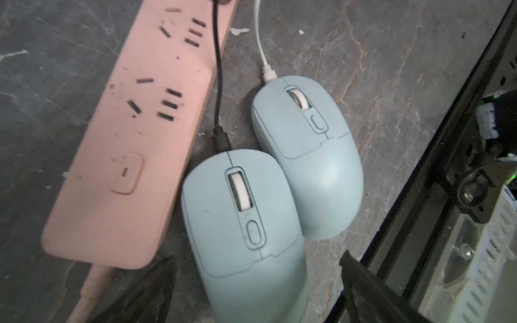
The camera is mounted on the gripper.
[request] From the camera's viewpoint, should the pink power strip be moved right or left to close the sideways gap to the black plug?
[reply] right
[request] If I tell someone standing where the camera is to look left of the light blue wireless mouse at (300, 127) to find the pink power strip, is that correct advice?
[reply] yes
[request] If this image were rotated 180 degrees, on which side of the light blue wireless mouse at (300, 127) would the black plug be, left or right?
[reply] right
